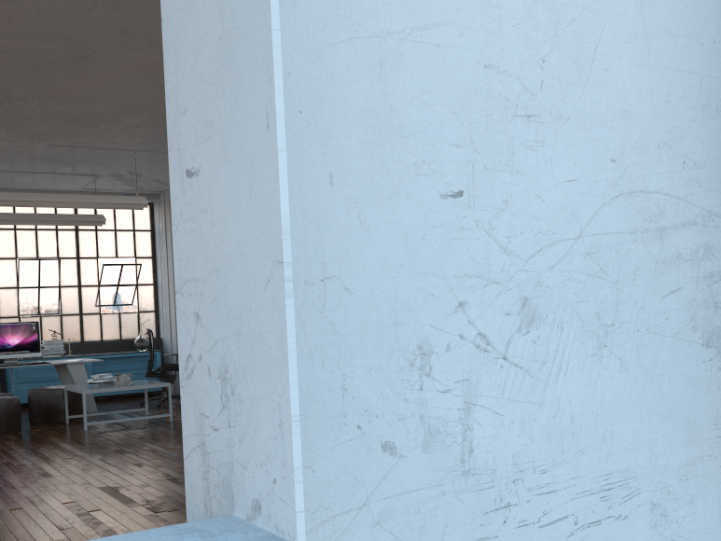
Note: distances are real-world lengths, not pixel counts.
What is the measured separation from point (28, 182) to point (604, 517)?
463 inches

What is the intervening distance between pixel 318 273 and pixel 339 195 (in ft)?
0.44

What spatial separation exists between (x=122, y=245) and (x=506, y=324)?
12.8m

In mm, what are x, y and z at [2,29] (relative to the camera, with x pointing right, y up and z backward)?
(-2524, 1695, -5943)

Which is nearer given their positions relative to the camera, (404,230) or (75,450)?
(404,230)

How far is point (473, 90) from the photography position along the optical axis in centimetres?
149

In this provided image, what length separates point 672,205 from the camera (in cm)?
176

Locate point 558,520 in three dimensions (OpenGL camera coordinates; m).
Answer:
(0.37, -0.47, -1.53)

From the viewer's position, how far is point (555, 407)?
1.55 m

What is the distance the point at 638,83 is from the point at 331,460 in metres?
1.02

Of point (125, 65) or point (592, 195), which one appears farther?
point (125, 65)

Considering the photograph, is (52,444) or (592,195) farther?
(52,444)

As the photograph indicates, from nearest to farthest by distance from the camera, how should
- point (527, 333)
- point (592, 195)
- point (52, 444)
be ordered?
point (527, 333) → point (592, 195) → point (52, 444)

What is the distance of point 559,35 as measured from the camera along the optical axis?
161 cm

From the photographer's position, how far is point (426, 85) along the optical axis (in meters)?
1.44

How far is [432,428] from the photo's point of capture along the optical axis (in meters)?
1.40

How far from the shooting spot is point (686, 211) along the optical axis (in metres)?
1.78

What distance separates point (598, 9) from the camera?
168 centimetres

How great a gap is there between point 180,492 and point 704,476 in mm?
4329

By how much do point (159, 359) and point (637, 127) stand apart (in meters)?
12.1

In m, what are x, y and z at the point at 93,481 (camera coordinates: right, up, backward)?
(-1.96, -1.55, -6.00)

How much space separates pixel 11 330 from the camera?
10887 millimetres

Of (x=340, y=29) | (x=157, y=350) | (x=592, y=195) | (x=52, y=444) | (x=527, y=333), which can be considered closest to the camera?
(x=340, y=29)
